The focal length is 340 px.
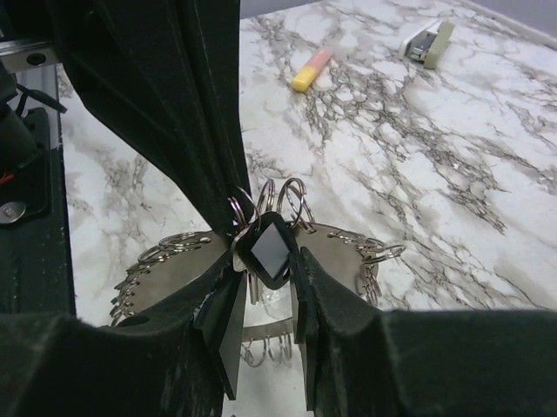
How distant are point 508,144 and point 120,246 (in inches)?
17.06

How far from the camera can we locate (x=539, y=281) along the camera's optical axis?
284 mm

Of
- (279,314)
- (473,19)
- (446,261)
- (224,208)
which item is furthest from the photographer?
(473,19)

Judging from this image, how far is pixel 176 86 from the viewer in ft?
0.32

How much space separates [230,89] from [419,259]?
25.3 cm

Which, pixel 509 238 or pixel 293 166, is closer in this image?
pixel 509 238

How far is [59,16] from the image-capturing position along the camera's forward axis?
0.325 feet

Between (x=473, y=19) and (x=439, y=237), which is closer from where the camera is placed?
(x=439, y=237)

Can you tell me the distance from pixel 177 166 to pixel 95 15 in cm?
5.3

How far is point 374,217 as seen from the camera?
0.33 m

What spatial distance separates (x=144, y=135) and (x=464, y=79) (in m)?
0.48

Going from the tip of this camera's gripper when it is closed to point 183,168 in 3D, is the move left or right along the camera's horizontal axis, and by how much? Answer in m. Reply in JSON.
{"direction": "left", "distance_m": 0.028}

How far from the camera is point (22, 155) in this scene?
1.240ft

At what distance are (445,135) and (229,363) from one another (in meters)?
0.39

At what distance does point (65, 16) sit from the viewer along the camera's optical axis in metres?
0.10

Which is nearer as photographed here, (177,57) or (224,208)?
(177,57)

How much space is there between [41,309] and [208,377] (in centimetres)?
28.2

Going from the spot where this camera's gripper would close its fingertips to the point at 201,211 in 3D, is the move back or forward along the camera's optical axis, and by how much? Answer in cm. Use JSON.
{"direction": "back", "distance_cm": 2.1}

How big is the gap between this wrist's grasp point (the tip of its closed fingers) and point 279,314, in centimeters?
14.2

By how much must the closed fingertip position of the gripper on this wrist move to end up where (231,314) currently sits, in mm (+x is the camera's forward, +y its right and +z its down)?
(-42, -10, 13)

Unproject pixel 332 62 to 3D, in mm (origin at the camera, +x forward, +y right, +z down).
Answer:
(510, 78, -224)

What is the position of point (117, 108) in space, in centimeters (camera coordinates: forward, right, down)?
(12.7, -6.1, -3.9)

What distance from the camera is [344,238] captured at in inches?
6.56

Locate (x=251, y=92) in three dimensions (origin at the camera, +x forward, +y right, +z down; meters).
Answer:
(0.468, -0.041, -0.163)

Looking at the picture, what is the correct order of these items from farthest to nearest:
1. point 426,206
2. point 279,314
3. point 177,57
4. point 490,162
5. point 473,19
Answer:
point 473,19 → point 490,162 → point 426,206 → point 279,314 → point 177,57

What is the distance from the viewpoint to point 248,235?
0.12 m

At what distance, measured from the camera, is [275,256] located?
13.1 centimetres
